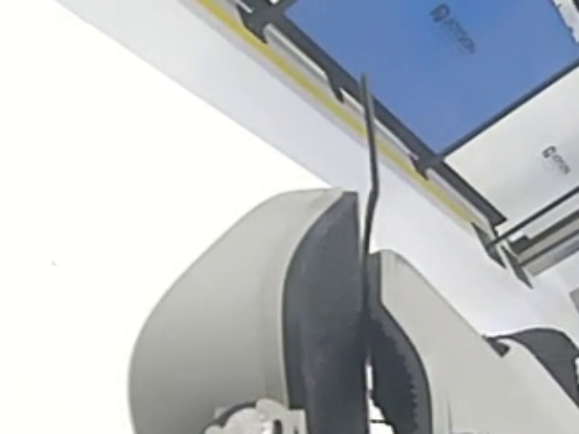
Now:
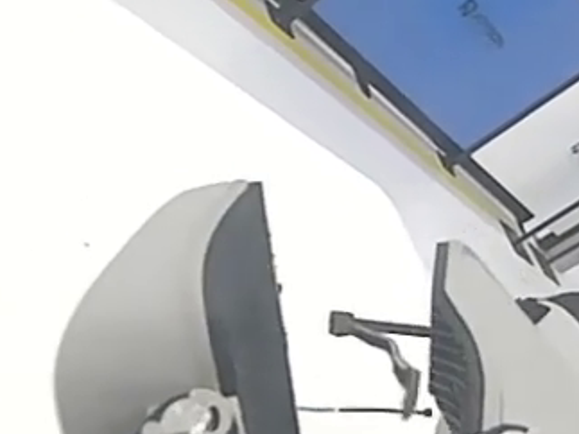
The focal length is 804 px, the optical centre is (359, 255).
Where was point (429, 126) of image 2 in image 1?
[401, 130]
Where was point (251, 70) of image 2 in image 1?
[223, 79]
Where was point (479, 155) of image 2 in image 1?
[452, 159]
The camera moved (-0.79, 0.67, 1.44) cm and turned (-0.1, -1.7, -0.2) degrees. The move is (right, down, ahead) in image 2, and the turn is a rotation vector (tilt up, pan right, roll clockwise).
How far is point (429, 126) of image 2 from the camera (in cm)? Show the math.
Same point in image 1: (401, 130)
Lens distortion: small
With the camera's turn undone = (401, 130) rotated by (0.1, 1.7, 0.2) degrees = (425, 128)
Disparity in x = 425 - 429 = -4 px, too small to triangulate
Estimated depth ≈ 309.5 cm
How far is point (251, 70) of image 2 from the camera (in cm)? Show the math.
Same point in image 1: (223, 79)
Lens distortion: small
With the camera's turn undone = (223, 79) rotated by (0.1, 1.7, 0.2) degrees = (248, 78)
Disparity in y = 78 - 70 = 8 px, too small to triangulate
Estimated depth ≈ 240.3 cm
